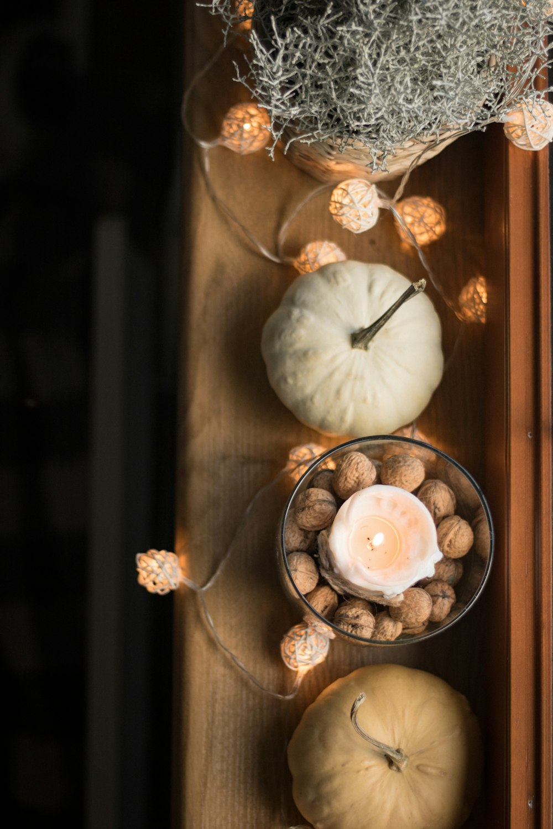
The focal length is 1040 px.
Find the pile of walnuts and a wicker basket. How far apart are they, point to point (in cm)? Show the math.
Pile of walnuts: at (340, 596), depth: about 74.4 cm
Wicker basket: at (359, 157), depth: about 76.4 cm
Gap in the image plane: about 31.9 cm
Depth gap = 76.4 - 74.4 = 2.0 cm
Straight-line distance = sqrt(gap in the image plane^2 + depth gap^2) = sqrt(31.9^2 + 2.0^2) = 32.0 cm
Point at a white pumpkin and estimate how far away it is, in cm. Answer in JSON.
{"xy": [347, 368], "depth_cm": 77.1}
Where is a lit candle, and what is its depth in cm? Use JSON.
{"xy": [384, 540], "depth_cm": 73.3}
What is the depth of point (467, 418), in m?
0.82
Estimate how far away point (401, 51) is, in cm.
67.4
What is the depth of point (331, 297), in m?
0.78
